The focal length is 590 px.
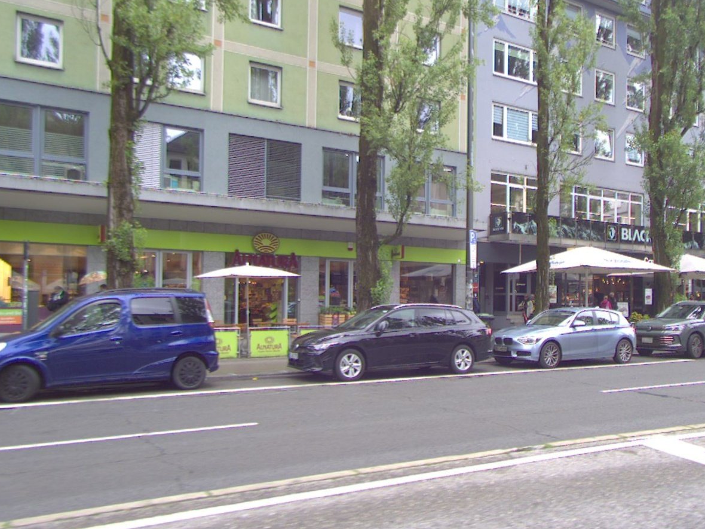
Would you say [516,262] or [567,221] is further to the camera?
[567,221]

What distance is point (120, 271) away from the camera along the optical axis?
47.8 ft

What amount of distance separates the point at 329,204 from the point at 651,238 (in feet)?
45.0

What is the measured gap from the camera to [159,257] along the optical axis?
20595mm

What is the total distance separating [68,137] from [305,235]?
27.6 ft

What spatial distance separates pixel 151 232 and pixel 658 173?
19.8m

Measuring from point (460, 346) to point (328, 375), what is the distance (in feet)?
9.79

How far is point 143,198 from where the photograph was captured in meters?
18.9

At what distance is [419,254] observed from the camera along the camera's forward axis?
82.2 ft

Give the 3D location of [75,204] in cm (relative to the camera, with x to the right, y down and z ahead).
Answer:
(-866, -180, 1911)

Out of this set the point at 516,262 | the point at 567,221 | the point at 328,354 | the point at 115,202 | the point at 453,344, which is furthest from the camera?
the point at 567,221

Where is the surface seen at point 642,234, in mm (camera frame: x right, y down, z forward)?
(14963, -1518, 29565)

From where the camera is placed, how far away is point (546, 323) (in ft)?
45.3

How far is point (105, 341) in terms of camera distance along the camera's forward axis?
9666mm

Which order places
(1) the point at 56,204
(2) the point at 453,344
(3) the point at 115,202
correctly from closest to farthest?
(2) the point at 453,344, (3) the point at 115,202, (1) the point at 56,204

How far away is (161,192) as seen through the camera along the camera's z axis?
61.8 ft

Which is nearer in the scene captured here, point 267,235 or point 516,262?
point 267,235

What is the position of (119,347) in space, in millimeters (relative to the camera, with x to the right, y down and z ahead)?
(-3781, 1311, 9783)

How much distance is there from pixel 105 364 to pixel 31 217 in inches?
447

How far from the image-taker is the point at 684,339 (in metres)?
16.2

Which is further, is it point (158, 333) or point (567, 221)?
point (567, 221)

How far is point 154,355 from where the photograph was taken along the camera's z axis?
10.00 meters

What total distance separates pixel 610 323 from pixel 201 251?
13.7 meters
